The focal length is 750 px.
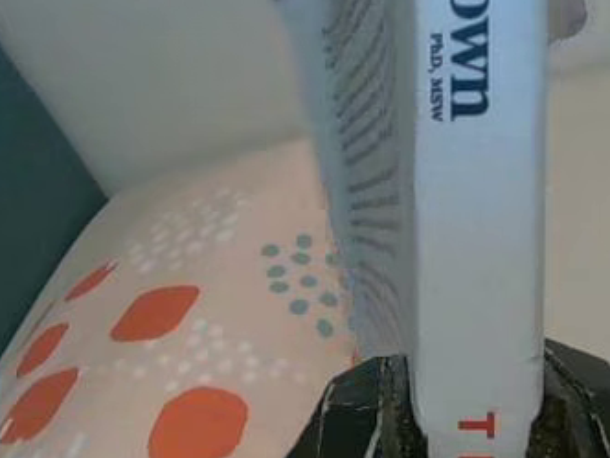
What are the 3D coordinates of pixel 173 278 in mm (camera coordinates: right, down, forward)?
(-100, 40, 587)

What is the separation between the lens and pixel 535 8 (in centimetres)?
6.9

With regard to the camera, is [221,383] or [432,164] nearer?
[432,164]

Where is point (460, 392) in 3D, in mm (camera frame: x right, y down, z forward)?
(15, 16, 71)

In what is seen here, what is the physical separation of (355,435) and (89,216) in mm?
1115

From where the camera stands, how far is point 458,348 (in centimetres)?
7.1

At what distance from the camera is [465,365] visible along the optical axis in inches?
2.78

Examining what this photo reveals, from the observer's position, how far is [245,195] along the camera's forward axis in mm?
667

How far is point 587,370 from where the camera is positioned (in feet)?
0.247

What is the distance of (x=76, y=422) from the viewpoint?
0.477m

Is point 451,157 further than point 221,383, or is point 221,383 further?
point 221,383

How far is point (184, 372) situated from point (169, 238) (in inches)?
7.42

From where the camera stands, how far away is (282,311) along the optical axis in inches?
20.95

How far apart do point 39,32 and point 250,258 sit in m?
0.603

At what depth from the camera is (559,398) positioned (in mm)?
70

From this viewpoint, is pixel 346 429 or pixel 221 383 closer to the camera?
pixel 346 429

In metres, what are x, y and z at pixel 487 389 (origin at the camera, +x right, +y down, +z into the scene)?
(0.018, 0.016, 0.070)

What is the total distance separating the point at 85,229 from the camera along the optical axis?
110.8cm

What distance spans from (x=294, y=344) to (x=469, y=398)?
0.444 metres

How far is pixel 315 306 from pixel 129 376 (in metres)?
0.136
